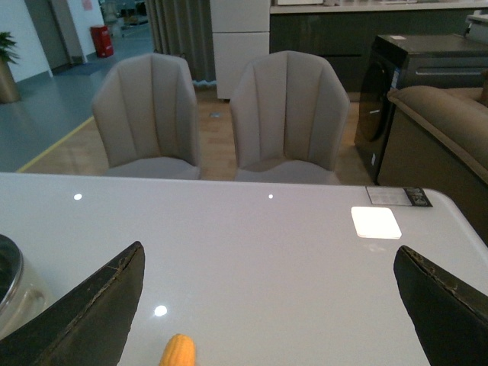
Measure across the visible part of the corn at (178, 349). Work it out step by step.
Physical size ≈ 3.7 cm
Endpoints: (165, 349), (194, 349)
Apparent size = 194 - 165 = 29 px
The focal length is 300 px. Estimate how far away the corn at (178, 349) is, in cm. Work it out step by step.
Depth = focal length * physical size / apparent size = 300 * 3.7 / 29 = 38.3 cm
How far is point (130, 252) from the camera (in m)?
0.091
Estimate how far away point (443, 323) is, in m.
0.079
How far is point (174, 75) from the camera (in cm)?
112.6
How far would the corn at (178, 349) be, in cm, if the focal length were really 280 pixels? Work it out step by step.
Depth = focal length * physical size / apparent size = 280 * 3.7 / 29 = 35.7 cm
